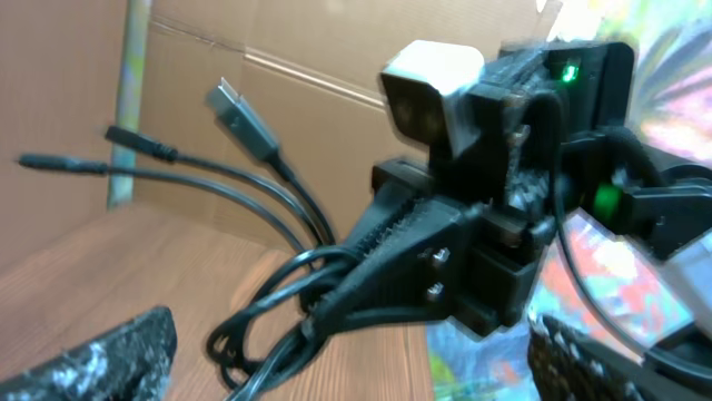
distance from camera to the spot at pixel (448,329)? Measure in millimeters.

1029

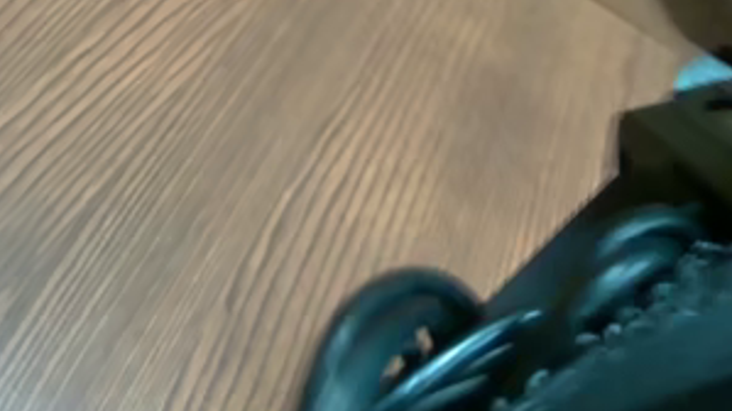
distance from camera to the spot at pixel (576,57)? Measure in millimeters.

709

